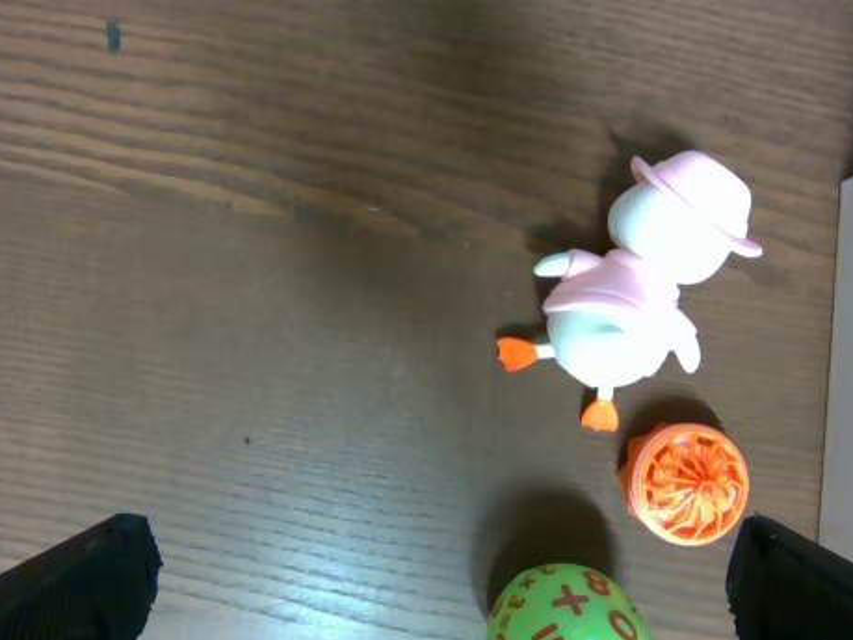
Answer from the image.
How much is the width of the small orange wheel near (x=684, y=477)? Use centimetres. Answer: My estimate is 5 cm.
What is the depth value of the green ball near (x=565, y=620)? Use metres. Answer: Maybe 0.22 m.
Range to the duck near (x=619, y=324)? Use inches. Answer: Roughly 9 in.
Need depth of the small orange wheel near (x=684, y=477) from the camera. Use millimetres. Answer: 257 mm, roughly.
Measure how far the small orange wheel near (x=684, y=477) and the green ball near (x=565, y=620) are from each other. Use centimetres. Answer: Estimated: 8 cm.
